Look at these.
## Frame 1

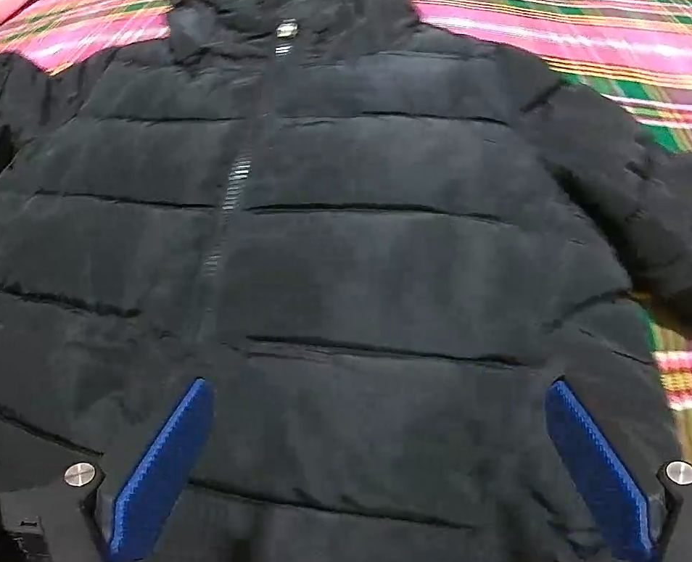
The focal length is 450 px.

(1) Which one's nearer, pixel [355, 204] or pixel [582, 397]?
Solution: pixel [582, 397]
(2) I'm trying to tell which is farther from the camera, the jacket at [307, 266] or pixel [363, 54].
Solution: pixel [363, 54]
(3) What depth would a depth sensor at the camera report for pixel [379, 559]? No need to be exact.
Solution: 15 centimeters
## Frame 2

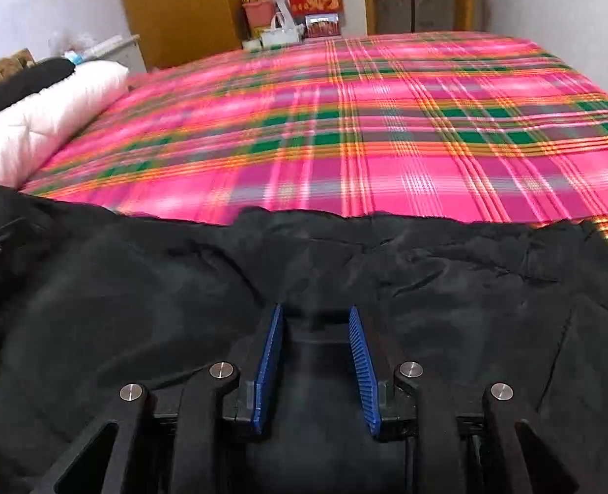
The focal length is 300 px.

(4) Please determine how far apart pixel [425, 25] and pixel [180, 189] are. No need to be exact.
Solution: 292 centimeters
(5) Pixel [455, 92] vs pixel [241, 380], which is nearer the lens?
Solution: pixel [241, 380]
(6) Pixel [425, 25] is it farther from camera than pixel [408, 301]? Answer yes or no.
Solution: yes
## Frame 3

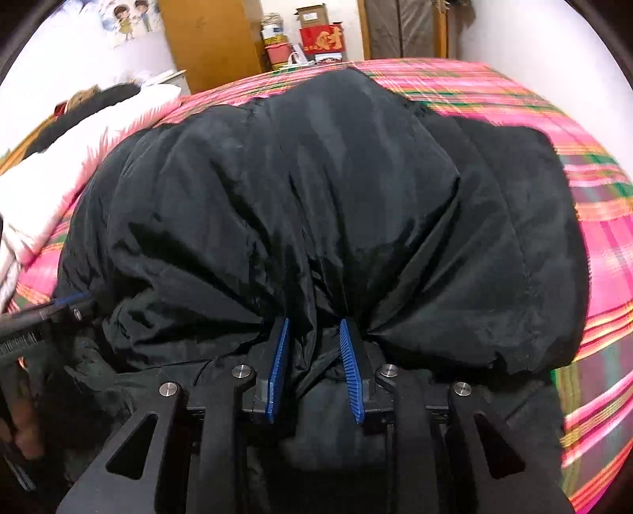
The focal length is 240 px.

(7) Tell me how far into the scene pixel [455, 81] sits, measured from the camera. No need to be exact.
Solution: 42 centimeters
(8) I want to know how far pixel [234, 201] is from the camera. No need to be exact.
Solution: 11 centimeters
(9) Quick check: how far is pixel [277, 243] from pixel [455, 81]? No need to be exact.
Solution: 69 centimeters
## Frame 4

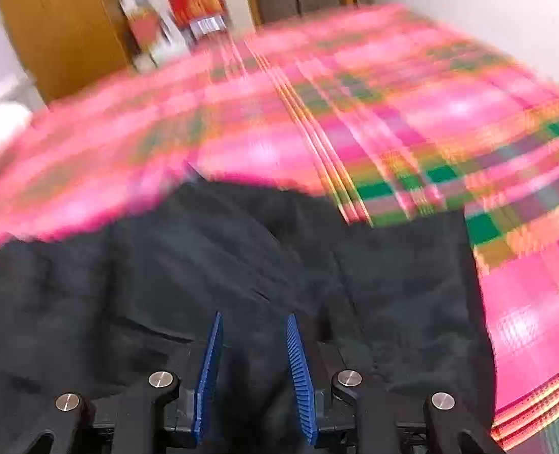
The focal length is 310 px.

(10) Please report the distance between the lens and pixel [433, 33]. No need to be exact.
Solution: 55 centimeters
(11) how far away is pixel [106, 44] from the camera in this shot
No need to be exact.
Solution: 166 centimeters
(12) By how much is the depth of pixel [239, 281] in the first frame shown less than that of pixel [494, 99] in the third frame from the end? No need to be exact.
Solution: 15 centimeters
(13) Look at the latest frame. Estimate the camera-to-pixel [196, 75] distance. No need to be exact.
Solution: 70 centimeters
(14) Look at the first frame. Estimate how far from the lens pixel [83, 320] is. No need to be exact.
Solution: 22 centimeters
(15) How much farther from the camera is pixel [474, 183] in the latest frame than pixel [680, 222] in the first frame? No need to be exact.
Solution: 6 centimeters
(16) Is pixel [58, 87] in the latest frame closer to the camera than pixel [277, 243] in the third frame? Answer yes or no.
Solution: no
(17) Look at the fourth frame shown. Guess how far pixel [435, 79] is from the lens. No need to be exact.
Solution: 42 centimeters
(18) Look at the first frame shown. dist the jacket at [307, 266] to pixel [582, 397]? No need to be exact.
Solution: 16 centimeters
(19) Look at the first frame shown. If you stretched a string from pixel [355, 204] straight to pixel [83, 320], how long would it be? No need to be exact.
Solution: 17 centimeters
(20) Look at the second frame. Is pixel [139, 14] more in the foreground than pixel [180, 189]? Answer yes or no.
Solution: no
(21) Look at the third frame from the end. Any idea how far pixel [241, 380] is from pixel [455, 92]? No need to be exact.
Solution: 53 centimeters
